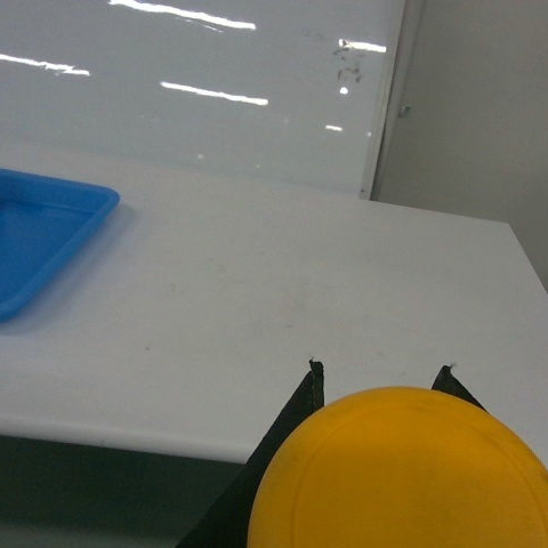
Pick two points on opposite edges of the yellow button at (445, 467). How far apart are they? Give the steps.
True span ≈ 4.0 cm
Endpoints: (268, 467), (545, 467)
Span in pixels = 545 - 268 = 277 px
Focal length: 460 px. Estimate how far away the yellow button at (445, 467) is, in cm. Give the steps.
Depth = focal length * true span / span in pixels = 460 * 4.0 / 277 = 6.6 cm
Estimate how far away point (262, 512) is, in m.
0.06
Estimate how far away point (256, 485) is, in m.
0.07
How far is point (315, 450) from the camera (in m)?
0.07
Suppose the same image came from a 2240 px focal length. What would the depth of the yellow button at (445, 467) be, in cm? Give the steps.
Depth = focal length * true span / span in pixels = 2240 * 4.0 / 277 = 32.3 cm
